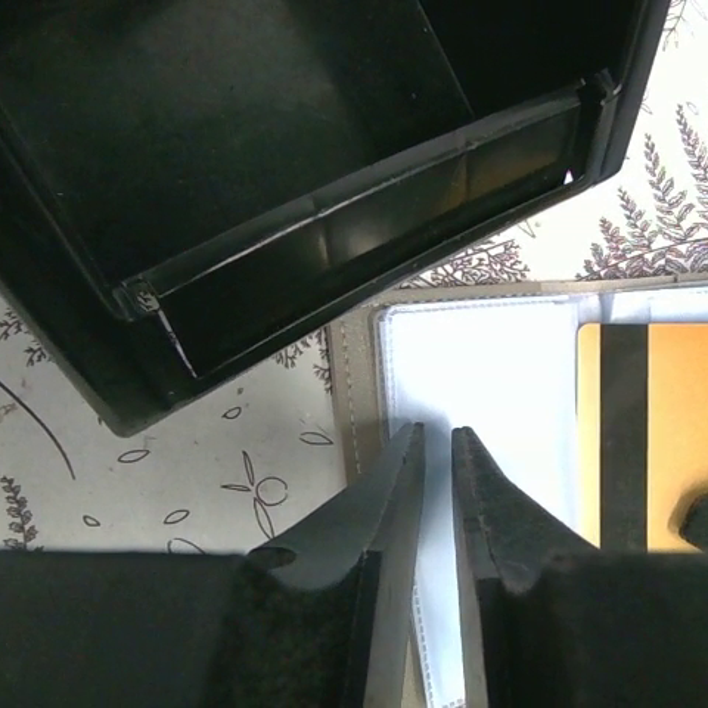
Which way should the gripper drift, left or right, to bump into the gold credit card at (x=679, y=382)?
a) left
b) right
b)
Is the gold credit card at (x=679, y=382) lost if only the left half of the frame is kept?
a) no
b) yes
b)
